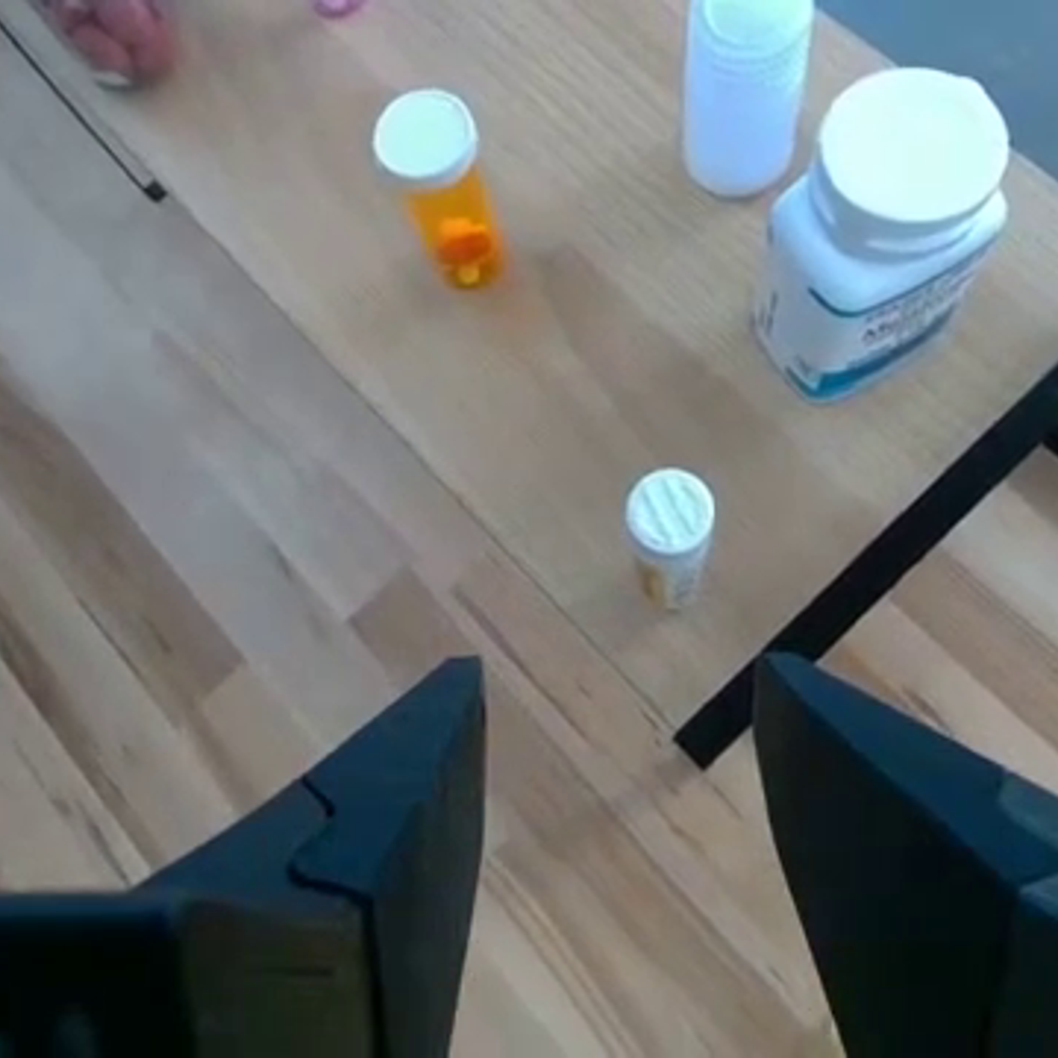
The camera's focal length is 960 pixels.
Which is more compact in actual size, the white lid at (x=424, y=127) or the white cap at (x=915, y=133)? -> The white lid
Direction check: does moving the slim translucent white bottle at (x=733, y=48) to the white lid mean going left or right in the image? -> Left
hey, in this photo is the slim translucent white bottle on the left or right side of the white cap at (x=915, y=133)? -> Left
